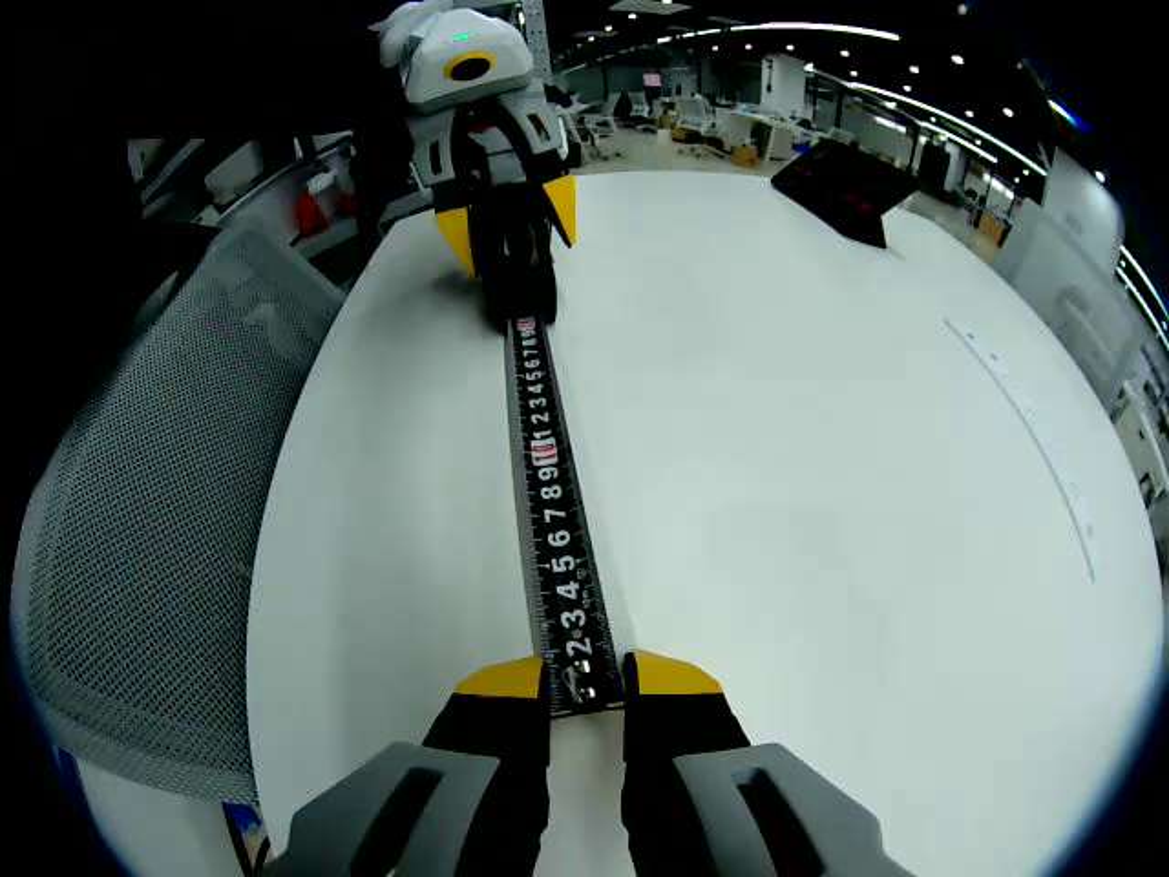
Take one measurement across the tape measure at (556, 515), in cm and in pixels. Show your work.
True size ≈ 2.5 cm
Opposite edges: (520, 523), (584, 509)
Size in the image = √((584 − 520)² + (523 − 509)²) = 66 px
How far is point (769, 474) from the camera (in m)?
0.16
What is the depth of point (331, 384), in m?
0.23
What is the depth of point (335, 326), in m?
0.28
